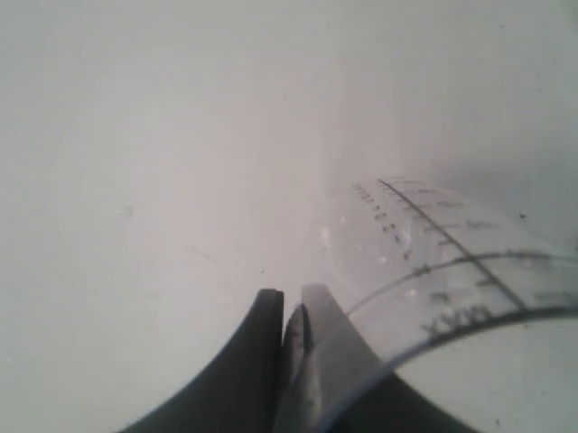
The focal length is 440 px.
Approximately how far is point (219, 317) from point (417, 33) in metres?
0.177

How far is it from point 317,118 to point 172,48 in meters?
0.079

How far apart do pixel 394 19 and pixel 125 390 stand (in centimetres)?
23.9

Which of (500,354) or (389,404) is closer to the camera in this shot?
(389,404)

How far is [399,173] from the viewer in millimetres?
225

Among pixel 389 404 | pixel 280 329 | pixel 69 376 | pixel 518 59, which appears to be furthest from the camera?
pixel 69 376

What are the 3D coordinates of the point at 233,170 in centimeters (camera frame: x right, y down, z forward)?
(-2.8, -1.3, 22.8)

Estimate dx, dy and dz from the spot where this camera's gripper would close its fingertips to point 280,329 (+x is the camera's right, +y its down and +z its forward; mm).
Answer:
(-3, -4, -25)

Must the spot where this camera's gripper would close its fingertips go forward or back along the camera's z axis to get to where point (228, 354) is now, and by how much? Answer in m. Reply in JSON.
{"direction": "back", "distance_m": 0.037}

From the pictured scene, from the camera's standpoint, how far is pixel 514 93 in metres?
0.220

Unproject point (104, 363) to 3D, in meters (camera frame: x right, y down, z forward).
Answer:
(-0.099, 0.091, 0.244)

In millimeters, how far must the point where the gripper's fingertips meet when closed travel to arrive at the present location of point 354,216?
114

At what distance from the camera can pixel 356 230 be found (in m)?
0.226

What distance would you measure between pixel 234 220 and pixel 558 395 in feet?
0.649

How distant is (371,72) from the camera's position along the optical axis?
0.220 m

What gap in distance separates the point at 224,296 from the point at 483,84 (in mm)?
170

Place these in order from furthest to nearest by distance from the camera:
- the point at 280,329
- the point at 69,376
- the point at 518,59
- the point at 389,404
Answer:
the point at 69,376, the point at 518,59, the point at 280,329, the point at 389,404

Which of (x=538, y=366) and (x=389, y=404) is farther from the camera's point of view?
(x=538, y=366)

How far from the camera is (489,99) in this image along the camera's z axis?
0.220m

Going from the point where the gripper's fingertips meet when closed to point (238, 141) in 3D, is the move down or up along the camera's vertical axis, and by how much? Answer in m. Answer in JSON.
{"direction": "up", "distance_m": 0.060}

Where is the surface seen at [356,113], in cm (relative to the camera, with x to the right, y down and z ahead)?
(3.4, -4.2, 22.3)

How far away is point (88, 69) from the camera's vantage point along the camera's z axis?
0.224 m

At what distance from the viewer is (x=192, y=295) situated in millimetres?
237

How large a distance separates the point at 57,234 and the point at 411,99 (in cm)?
19.5

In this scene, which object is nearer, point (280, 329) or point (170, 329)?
point (280, 329)

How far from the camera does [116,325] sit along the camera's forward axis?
0.241 m

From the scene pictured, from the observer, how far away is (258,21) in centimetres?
21.8
